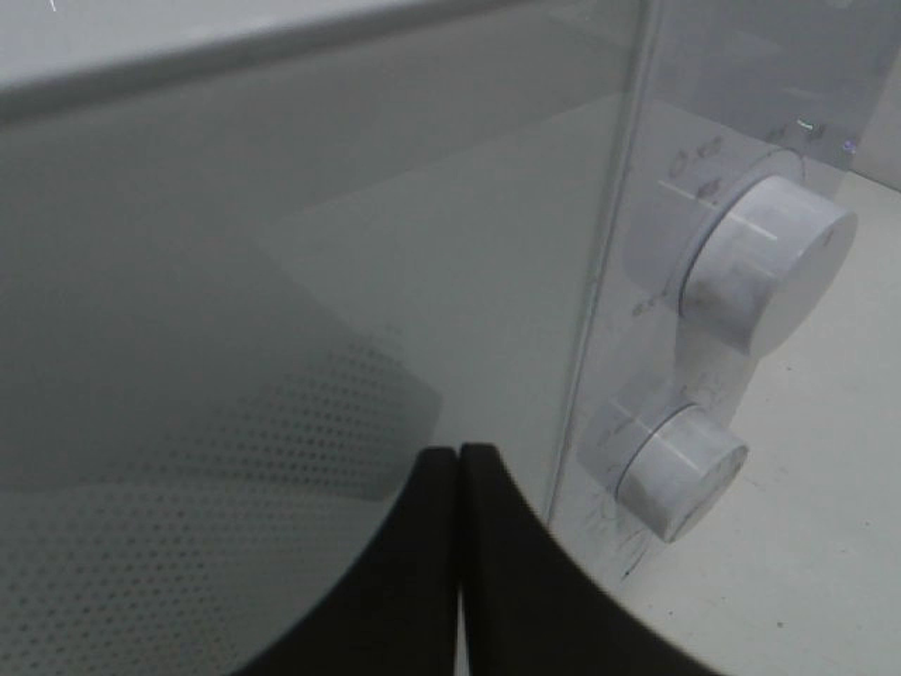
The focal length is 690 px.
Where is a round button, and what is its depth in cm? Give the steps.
Pixel: (770, 259)
Edges: (721, 338), (811, 192)
Size in the image = sqrt((811 - 721)**2 + (338 - 192)**2) = 172 px
Real size ~ 4.2 cm
Distance from the camera = focal length * real size / size in the image = 690 * 4.2 / 172 = 16.8 cm
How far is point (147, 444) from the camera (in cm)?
8.7
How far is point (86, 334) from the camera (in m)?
0.075
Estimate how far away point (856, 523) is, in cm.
34.8
